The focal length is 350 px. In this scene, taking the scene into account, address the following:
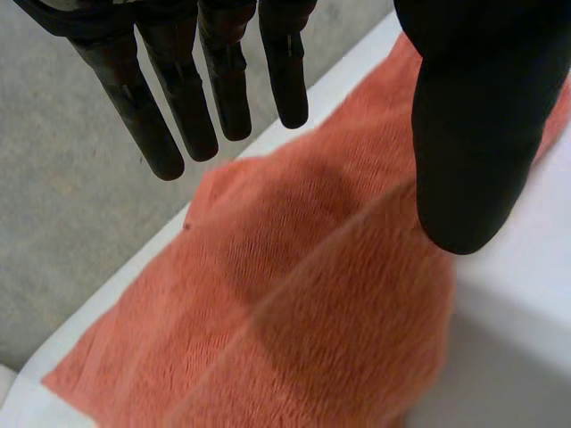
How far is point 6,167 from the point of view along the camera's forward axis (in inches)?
18.82

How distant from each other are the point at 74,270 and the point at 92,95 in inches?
10.44

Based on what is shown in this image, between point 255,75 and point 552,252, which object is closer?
point 552,252

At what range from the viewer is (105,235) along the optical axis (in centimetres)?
54.6

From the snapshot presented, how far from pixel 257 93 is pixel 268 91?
0.76 inches

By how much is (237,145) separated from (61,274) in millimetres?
342

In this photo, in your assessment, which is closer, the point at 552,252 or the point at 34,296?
the point at 552,252

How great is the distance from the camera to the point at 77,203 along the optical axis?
20.52 inches

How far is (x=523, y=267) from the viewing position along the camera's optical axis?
0.159 m

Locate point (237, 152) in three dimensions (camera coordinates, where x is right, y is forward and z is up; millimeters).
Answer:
(-83, 601, 112)

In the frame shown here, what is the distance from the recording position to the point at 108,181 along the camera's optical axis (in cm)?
53.2

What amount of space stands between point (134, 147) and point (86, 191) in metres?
0.096

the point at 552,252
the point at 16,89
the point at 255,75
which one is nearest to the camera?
the point at 552,252

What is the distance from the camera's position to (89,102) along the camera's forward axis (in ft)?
1.643

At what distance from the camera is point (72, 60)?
19.00 inches

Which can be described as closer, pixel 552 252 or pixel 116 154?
pixel 552 252

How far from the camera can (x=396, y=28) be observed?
1.813 ft

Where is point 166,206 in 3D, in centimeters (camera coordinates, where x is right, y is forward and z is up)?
(-19.7, 57.3, 1.7)

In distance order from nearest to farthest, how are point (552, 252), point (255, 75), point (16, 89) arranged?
1. point (552, 252)
2. point (16, 89)
3. point (255, 75)

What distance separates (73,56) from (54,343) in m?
0.412

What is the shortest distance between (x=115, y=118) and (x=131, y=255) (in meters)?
0.215

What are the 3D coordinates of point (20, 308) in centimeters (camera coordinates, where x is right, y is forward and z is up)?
(-39.8, 52.0, -13.8)

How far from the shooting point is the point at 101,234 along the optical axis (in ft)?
1.782
